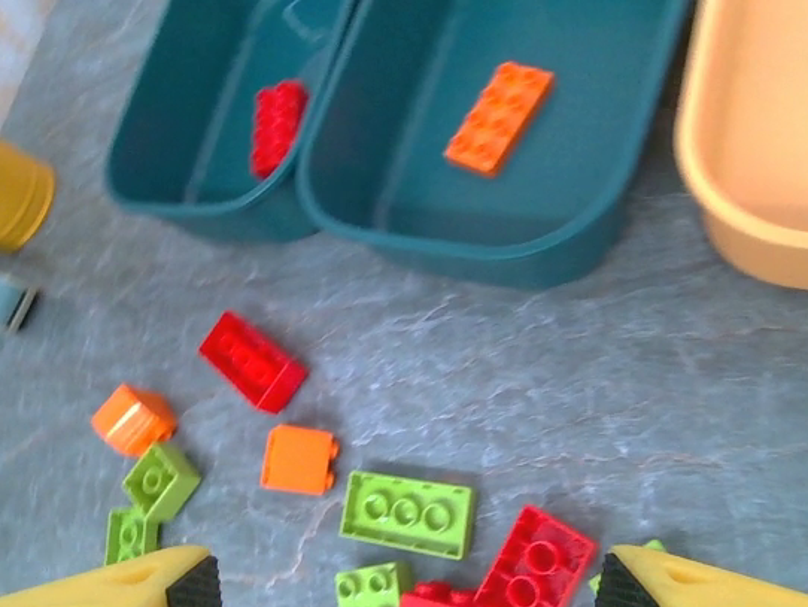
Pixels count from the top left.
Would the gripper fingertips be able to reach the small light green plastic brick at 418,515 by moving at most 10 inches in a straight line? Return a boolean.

true

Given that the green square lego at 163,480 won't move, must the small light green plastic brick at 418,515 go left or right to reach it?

left

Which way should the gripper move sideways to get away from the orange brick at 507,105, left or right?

left

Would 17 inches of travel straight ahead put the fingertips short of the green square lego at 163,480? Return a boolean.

false

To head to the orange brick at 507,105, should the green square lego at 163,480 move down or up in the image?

up

